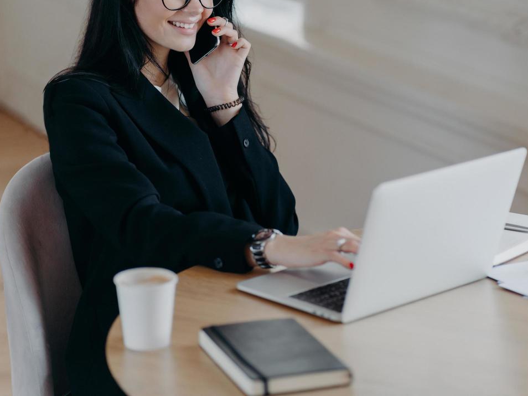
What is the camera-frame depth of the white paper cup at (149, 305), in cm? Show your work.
Opposite edges: (144, 267), (144, 352)
True size across the line of sight ~ 10.9 cm
Apparent size = 352 - 267 = 85 px
Focal length ~ 2190 px
Depth = focal length * true size / apparent size = 2190 * 10.9 / 85 = 280.8 cm
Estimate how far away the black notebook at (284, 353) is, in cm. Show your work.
Opposite edges: (198, 334), (351, 378)
True size across the line of sight ~ 20.2 cm
Apparent size = sqrt((351 - 198)**2 + (378 - 334)**2) = 159 px
Depth = focal length * true size / apparent size = 2190 * 20.2 / 159 = 278.2 cm
